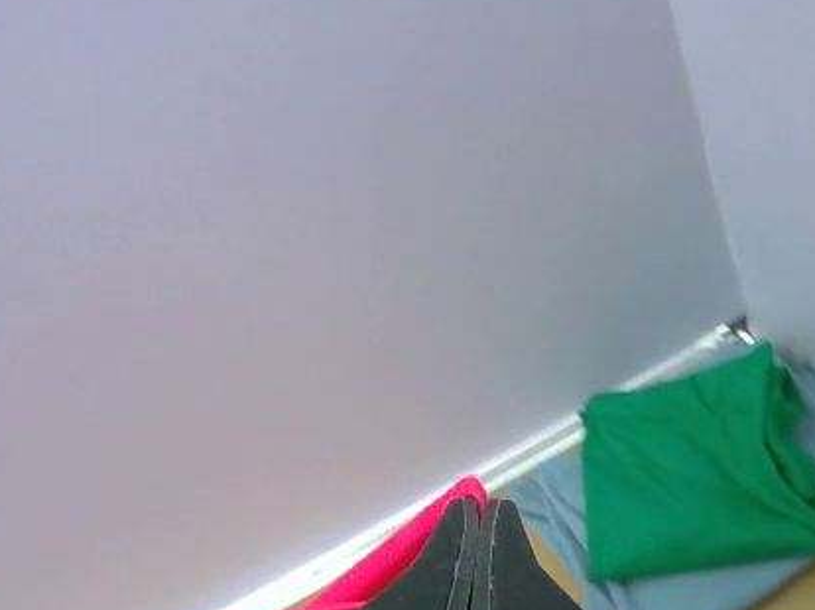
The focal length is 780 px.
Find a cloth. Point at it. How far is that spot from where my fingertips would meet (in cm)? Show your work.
Where the fingertips would meet: pixel (483, 517), depth ~ 14.9 cm
Cloth: pixel (699, 479), depth ~ 65.3 cm
Ahead = object depth - fingertip depth = 65.3 - 14.9 = 50.4 cm
Right of the fingertips ~ 16.2 cm
Down from the fingertips ~ 3.4 cm
Total distance = sqrt(ahead**2 + right**2 + down**2) = sqrt(50.4**2 + 16.2**2 + 3.4**2) = 53.0 cm
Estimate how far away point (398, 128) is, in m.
0.557
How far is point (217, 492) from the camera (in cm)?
73.8
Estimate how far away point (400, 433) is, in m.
0.770
